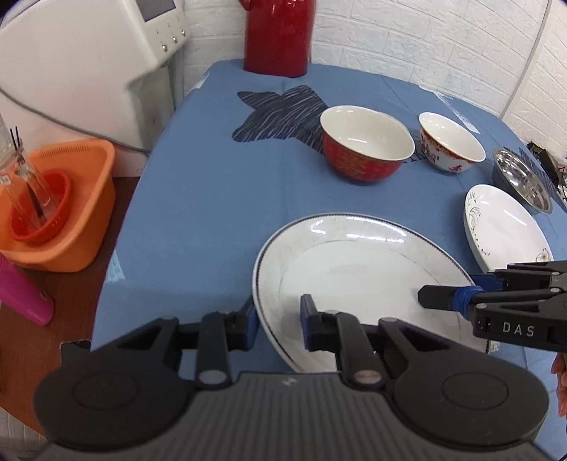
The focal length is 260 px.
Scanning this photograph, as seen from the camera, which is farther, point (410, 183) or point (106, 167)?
point (106, 167)

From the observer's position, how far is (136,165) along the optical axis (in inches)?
19.24

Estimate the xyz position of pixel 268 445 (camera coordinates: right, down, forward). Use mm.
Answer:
(-5, 40, 39)

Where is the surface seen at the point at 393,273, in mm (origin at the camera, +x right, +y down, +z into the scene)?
(80, 30, 197)

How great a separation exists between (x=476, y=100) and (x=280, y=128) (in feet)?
2.29

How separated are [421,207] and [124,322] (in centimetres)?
32.8

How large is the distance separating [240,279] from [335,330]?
12.7cm

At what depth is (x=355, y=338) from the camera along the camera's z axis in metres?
0.08

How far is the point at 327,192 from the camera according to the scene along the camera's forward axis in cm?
28.2

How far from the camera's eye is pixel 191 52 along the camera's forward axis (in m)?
0.49

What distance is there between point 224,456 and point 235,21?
674 millimetres

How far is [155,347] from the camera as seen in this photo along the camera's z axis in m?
0.07

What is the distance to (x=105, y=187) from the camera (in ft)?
1.28

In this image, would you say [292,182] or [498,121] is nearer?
[292,182]

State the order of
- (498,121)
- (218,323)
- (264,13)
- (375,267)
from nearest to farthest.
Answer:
(218,323), (375,267), (264,13), (498,121)

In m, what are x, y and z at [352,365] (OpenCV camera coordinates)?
(0.016, 0.035, 0.065)

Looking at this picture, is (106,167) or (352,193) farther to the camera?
(106,167)

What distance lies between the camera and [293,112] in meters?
0.38

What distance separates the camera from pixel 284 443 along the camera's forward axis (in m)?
0.04

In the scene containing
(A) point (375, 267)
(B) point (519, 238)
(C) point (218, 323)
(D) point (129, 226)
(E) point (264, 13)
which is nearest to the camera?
(C) point (218, 323)

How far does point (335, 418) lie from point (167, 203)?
0.26m

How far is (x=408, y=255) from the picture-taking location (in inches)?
8.18

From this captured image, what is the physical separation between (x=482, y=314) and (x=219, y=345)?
14.3 cm
